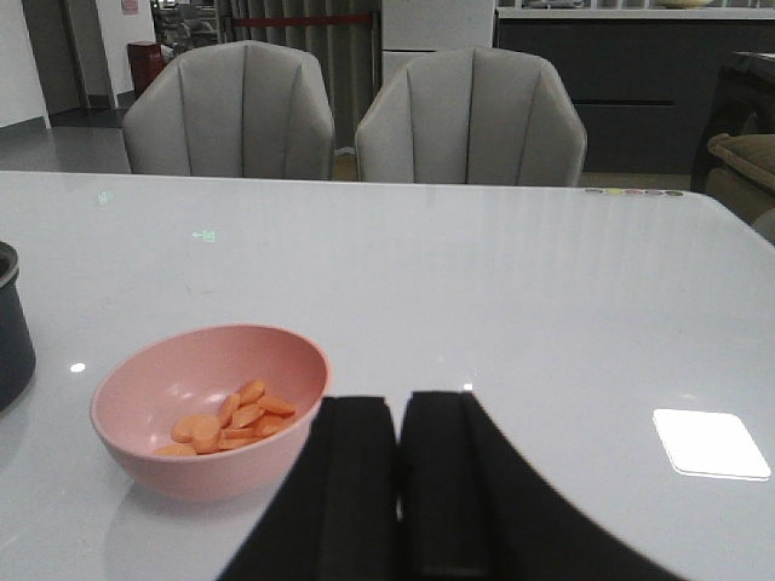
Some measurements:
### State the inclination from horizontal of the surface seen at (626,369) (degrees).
0

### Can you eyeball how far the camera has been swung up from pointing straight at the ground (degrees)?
63

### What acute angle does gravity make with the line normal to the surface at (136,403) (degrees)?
75

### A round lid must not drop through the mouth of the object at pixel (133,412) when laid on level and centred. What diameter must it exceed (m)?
0.12

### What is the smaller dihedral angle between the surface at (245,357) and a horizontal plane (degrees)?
67

